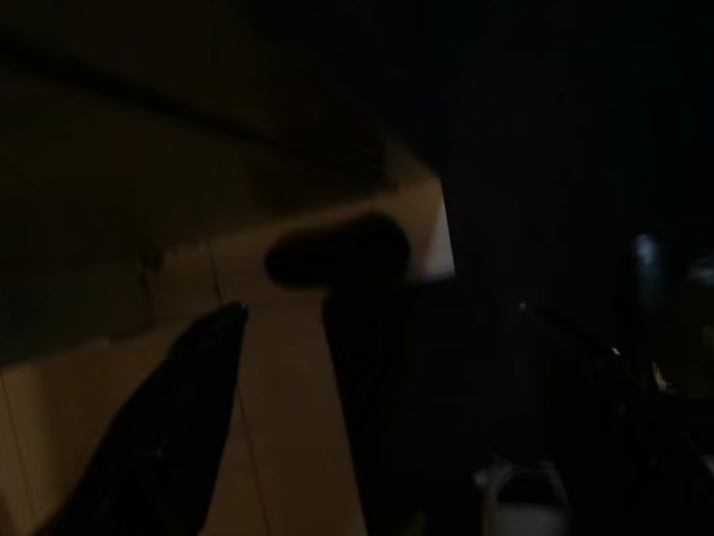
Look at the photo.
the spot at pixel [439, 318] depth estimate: 63.8 cm
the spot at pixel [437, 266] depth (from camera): 62.9 cm
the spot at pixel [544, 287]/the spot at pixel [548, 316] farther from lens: the spot at pixel [544, 287]
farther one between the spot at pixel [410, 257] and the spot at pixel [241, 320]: the spot at pixel [410, 257]
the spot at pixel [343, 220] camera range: 65.2 cm
